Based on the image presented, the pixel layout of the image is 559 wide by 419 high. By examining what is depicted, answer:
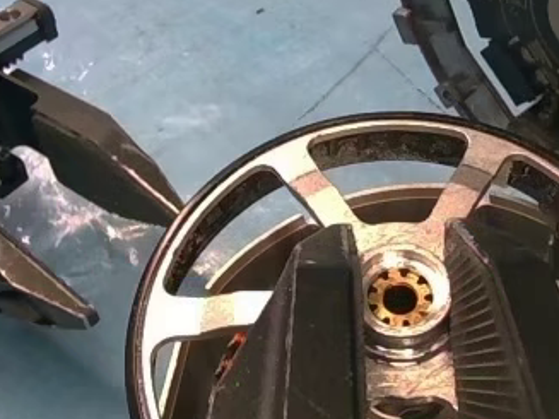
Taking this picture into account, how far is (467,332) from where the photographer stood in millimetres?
80

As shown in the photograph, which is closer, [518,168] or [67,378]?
[518,168]

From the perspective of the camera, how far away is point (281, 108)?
25.0 centimetres

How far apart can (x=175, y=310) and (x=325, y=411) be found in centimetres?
4.2

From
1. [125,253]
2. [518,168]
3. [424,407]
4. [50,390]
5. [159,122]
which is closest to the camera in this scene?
[424,407]

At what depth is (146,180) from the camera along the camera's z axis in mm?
173

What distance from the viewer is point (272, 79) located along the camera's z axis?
0.870 feet

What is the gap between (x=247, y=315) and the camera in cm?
9.7

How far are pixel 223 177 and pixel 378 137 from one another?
0.095 feet

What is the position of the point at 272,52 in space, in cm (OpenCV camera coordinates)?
(-0.3, -6.5, 27.9)

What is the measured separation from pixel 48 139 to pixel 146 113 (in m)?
0.080

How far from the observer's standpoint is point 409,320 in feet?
0.314

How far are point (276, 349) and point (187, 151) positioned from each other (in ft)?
0.592

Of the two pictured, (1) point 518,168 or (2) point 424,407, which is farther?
(1) point 518,168

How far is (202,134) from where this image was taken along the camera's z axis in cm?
25.0

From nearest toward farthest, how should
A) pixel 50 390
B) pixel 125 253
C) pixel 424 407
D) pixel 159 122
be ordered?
1. pixel 424 407
2. pixel 50 390
3. pixel 125 253
4. pixel 159 122

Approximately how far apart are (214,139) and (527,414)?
196 millimetres

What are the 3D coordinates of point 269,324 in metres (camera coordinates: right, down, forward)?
(-0.001, 0.012, 0.074)

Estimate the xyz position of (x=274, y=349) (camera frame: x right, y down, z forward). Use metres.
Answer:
(0.000, 0.014, 0.070)

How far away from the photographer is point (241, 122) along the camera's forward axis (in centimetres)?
25.0

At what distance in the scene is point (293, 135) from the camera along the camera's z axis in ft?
0.391

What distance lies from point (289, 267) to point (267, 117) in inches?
6.78

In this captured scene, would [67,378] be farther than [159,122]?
No
